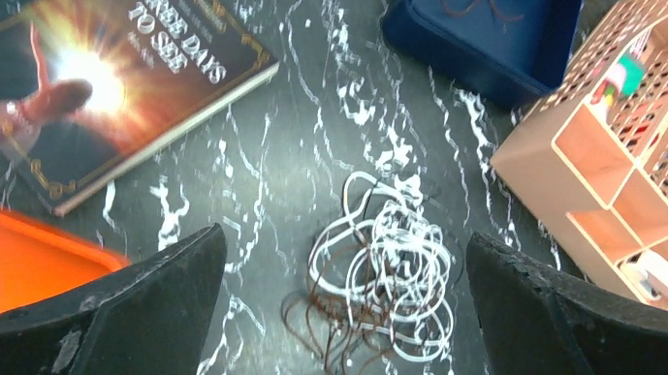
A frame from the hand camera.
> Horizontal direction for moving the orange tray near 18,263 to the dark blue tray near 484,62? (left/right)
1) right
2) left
1)
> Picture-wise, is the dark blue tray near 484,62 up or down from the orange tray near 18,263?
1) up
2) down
1)
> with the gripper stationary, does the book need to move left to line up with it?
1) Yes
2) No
2)
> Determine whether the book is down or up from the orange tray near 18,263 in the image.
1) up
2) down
1)
